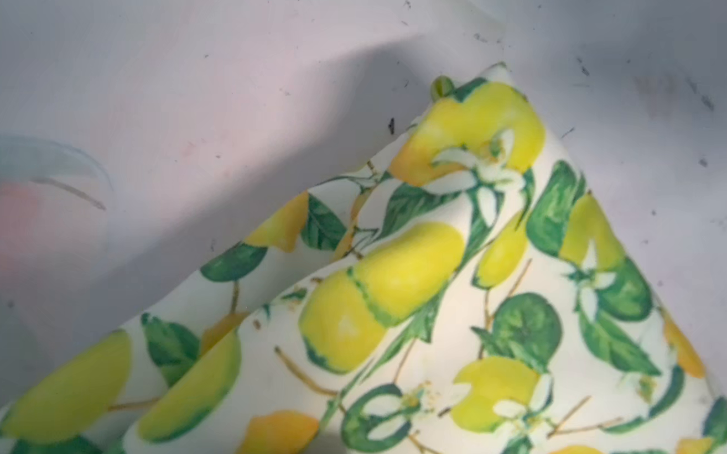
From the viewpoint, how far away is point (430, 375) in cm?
9.9

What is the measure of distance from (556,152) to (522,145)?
0.013 m

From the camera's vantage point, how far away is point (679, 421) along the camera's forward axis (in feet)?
0.400

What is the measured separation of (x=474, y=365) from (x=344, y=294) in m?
0.049

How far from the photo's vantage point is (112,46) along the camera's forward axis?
104 mm

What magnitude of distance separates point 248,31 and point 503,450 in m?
0.143

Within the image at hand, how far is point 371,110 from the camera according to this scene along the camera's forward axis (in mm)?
133

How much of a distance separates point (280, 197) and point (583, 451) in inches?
4.57

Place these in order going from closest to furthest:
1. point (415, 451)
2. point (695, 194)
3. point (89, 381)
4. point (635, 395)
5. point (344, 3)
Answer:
point (89, 381)
point (415, 451)
point (635, 395)
point (344, 3)
point (695, 194)

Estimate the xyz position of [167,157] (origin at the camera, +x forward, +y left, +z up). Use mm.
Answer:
(104, 57, 19)

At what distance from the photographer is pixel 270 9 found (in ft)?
0.414

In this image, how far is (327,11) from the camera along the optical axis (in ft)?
0.443

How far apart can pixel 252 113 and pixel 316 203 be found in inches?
1.45

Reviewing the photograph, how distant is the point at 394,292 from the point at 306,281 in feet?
0.064

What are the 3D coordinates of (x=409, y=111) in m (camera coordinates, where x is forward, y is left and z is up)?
(0.139, -0.016, 0.038)

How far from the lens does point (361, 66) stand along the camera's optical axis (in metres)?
0.135

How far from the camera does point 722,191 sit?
0.202 m

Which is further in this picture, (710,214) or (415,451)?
(710,214)

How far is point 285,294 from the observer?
79 millimetres

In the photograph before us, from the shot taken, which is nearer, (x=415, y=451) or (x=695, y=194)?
(x=415, y=451)

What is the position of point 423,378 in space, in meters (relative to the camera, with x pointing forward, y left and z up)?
(0.098, -0.015, -0.038)

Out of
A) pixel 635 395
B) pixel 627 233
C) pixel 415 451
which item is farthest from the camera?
pixel 627 233
